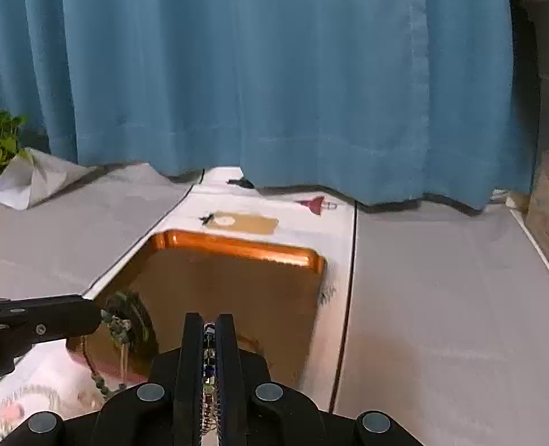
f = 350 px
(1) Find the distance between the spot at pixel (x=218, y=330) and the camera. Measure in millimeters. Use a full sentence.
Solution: From where the picture was taken, the spot at pixel (x=218, y=330) is about 108 millimeters away.
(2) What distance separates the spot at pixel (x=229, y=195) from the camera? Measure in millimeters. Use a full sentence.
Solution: The spot at pixel (x=229, y=195) lies at roughly 661 millimeters from the camera.
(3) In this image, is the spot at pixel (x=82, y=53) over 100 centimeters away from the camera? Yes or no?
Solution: No
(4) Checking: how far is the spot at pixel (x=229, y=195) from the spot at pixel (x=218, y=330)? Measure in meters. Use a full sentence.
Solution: The distance separating the spot at pixel (x=229, y=195) and the spot at pixel (x=218, y=330) is roughly 0.564 meters.
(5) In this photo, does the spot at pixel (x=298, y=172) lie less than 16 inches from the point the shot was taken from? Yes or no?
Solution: No
